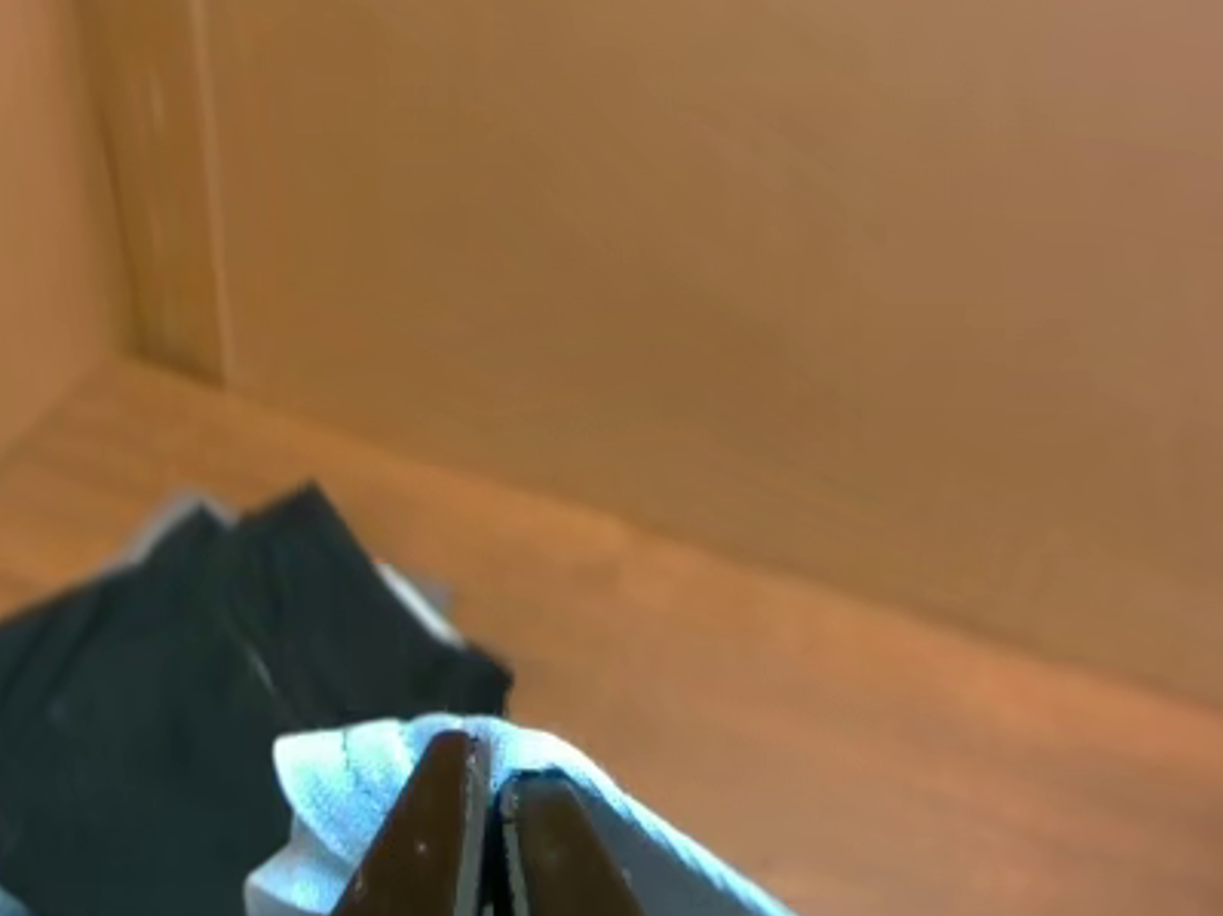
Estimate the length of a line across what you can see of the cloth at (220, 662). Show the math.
Actual size ≈ 26.6 cm
Opposite edges: (0, 886), (349, 533)
Size in pixels = sqrt((349 - 0)^2 + (886 - 533)^2) = 496 px
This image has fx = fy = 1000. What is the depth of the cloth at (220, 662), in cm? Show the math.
Distance from the camera = focal length * actual size / size in pixels = 1000 * 26.6 / 496 = 53.6 cm
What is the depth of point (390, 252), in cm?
75.2
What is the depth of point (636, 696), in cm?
72.4
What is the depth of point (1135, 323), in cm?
60.9
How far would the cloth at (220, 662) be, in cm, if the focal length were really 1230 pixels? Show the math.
Distance from the camera = focal length * actual size / size in pixels = 1230 * 26.6 / 496 = 66.0 cm
